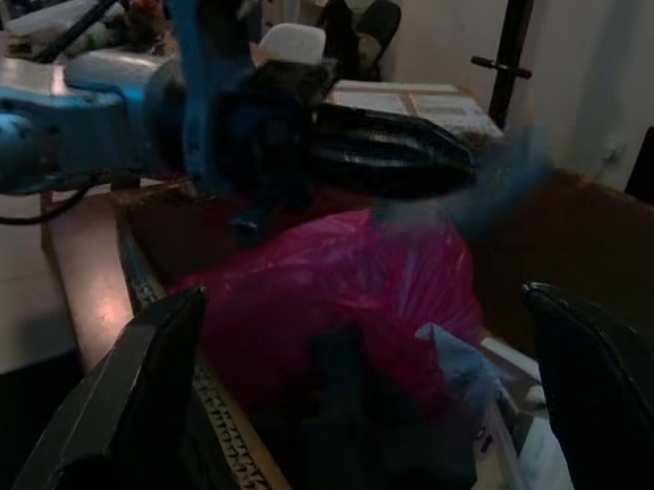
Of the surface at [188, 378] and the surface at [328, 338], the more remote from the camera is the surface at [328, 338].
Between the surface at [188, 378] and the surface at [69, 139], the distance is 18.5 cm.
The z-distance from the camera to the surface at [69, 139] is 23.9 cm.
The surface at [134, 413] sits 7.3 cm from the camera.
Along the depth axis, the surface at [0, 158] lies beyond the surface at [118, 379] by 15.4 cm.
